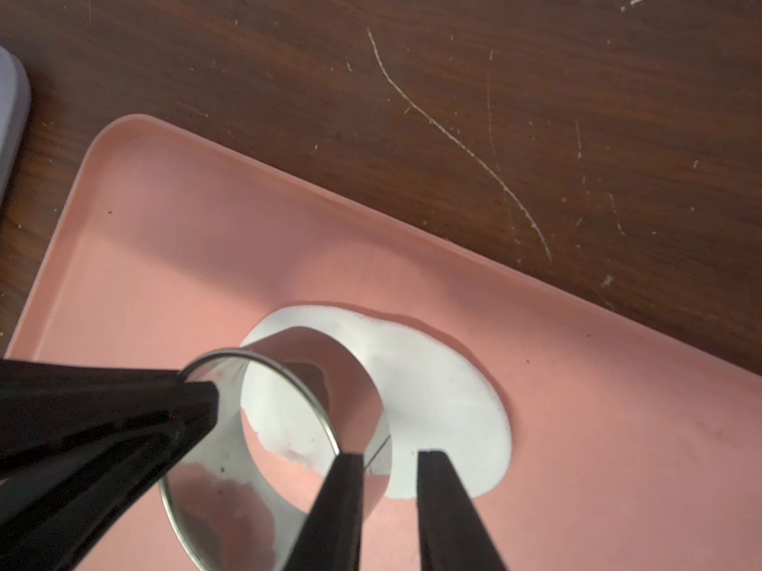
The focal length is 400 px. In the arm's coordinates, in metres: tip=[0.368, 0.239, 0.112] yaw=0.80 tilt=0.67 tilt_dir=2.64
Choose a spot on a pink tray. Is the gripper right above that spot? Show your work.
Pink tray: pixel (690, 483)
Going straight down, the gripper lands at: (413, 406)
Error right in the picture: about 0.109 m
Error up in the picture: about -0.023 m
Picture right, in the arm's axes = (cos(yaw), sin(yaw)) = (cos(0.80), sin(0.80)) = (0.697, 0.717)
Picture up, in the arm's axes = (-sin(yaw), cos(yaw)) = (-0.717, 0.697)
Move = error right * picture right + error up * picture up = 0.109 * (0.697, 0.717) + (-0.023) * (-0.717, 0.697) = (0.092, 0.062) m
Target = tip + move = (0.368, 0.239) + (0.092, 0.062) = (0.460, 0.301) m
Length of the move = sqrt(0.092^2 + 0.062^2) = 0.111 m
Lined up (within 0.02 m)? 0.111 >= 0.02, so no
